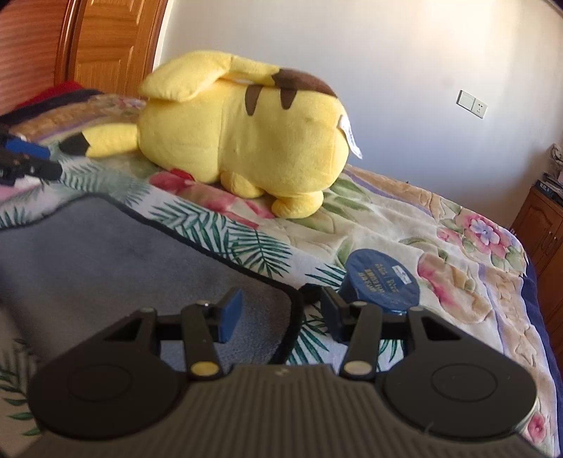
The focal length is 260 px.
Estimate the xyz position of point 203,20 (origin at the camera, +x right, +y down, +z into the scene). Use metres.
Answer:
(-0.483, -1.282, 1.141)

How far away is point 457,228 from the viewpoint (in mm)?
520

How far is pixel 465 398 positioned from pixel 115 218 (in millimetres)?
307

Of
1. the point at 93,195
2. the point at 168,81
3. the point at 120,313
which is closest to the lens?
the point at 120,313

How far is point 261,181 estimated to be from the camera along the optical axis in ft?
1.26

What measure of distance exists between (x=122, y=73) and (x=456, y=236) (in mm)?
1805

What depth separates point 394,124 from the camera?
3.770 ft

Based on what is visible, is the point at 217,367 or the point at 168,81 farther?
the point at 168,81

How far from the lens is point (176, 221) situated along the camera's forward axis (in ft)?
0.93

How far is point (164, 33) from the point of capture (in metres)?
1.23

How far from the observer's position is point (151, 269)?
20.5 cm

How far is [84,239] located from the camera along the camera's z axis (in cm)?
20.2

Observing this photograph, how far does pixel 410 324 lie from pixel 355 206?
1.364 feet

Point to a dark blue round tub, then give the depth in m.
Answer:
(382, 285), 0.186 m

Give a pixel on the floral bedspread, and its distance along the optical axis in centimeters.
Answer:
(440,247), 44.3 centimeters

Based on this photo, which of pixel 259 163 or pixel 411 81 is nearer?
pixel 259 163

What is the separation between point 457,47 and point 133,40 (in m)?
1.81

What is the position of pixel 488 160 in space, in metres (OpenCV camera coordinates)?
(1.097, -0.377, 1.028)

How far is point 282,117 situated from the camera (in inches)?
13.63
